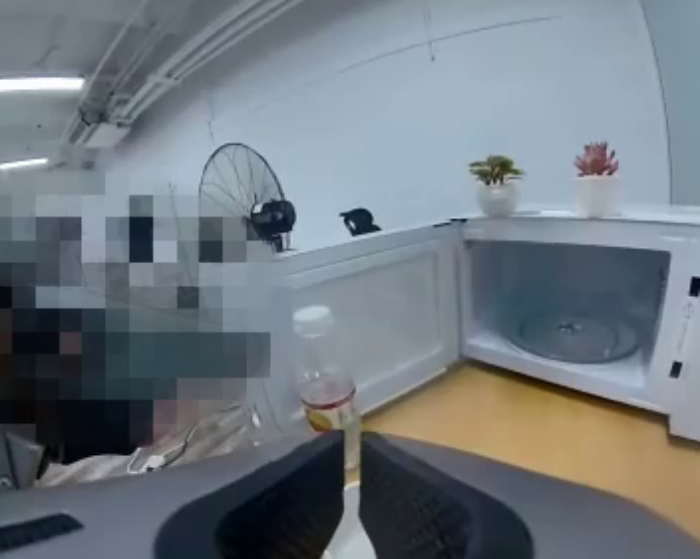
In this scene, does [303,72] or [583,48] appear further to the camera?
[303,72]

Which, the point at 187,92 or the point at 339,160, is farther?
the point at 187,92

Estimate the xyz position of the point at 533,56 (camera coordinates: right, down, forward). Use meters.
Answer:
(1.155, -1.423, 1.461)

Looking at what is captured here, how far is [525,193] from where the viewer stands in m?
1.714

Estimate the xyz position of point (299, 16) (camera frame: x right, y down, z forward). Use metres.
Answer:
(-0.480, -2.412, 2.230)

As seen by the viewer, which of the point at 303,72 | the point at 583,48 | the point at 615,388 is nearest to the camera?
the point at 615,388

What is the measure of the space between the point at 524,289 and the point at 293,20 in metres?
3.082

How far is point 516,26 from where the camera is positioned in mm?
1464

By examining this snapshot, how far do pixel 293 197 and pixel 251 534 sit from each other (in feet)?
9.338

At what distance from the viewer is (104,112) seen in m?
3.206

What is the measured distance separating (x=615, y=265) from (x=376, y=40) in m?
2.408

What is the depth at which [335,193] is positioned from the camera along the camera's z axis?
2502 mm

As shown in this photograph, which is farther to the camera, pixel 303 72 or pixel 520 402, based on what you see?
pixel 303 72

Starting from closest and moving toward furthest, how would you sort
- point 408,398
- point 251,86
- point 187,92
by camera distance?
point 408,398 < point 251,86 < point 187,92

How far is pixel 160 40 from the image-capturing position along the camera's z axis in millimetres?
2515

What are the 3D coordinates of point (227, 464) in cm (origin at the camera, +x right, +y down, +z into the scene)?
(-3.6, 5.4, 7.7)

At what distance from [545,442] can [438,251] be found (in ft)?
0.962

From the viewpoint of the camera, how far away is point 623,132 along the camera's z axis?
125.8 cm

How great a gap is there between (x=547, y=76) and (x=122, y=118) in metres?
4.651

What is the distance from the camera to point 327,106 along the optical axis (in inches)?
92.16

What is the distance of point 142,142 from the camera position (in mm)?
3978

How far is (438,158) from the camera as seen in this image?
1.981 metres

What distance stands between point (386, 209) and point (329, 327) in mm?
2097
